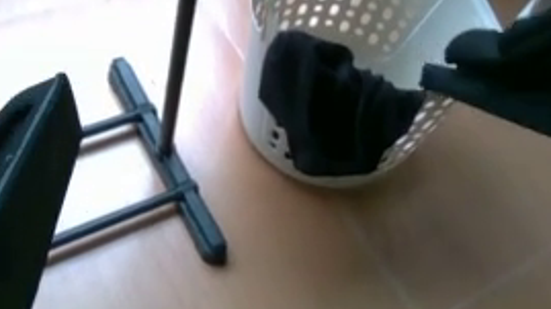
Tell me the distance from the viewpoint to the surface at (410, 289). 109.0 cm.
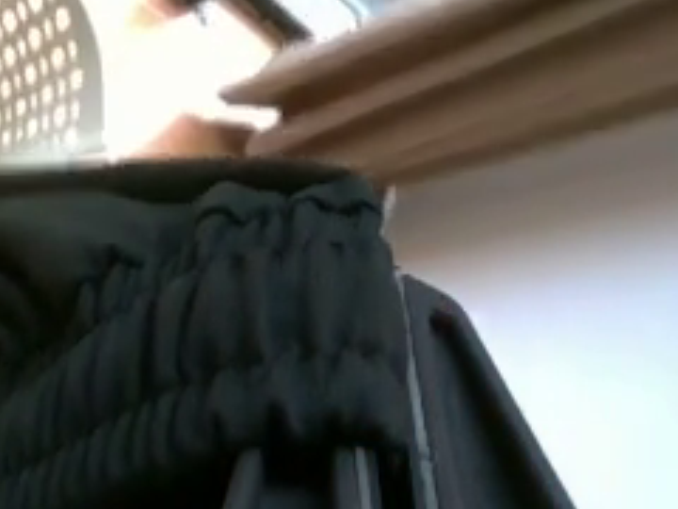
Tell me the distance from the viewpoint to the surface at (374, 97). 132.3 cm.
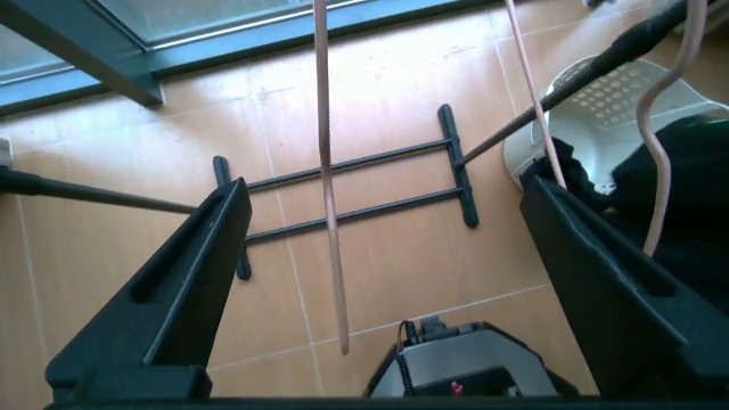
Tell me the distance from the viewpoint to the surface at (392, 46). 122.4 cm.
